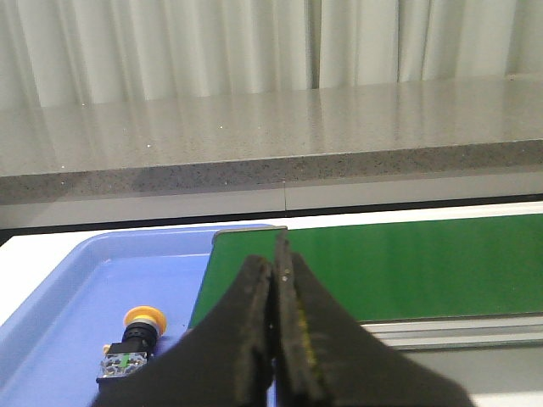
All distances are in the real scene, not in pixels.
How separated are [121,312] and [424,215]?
1.386 ft

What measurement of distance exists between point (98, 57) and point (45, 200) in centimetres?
66.9

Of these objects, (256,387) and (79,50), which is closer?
(256,387)

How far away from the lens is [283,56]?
1171mm

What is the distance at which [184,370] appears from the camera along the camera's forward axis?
2.47 inches

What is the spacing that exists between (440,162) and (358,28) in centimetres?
66.4

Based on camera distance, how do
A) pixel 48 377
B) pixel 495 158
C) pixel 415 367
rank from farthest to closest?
pixel 495 158
pixel 48 377
pixel 415 367

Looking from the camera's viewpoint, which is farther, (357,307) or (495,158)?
(495,158)

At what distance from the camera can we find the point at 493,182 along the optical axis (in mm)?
608

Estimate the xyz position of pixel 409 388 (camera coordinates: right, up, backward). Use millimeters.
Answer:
(19, -28, -58)

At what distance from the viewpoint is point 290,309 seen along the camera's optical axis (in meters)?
0.082

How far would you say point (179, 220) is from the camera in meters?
0.645

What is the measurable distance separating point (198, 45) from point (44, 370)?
958 millimetres

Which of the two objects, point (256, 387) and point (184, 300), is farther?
point (184, 300)

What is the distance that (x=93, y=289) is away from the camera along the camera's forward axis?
493 millimetres

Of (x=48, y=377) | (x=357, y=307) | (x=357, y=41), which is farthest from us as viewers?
(x=357, y=41)

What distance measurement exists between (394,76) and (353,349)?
1.207 meters

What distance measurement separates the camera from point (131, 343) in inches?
13.85

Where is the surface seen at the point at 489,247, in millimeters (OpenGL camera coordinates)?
(199, -57, -385)

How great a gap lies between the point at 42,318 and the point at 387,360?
0.454 m

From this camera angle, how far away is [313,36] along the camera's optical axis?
3.745 feet

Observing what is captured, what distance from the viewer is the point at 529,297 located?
31.3 centimetres

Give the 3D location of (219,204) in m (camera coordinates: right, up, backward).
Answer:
(-0.081, -0.031, -0.634)
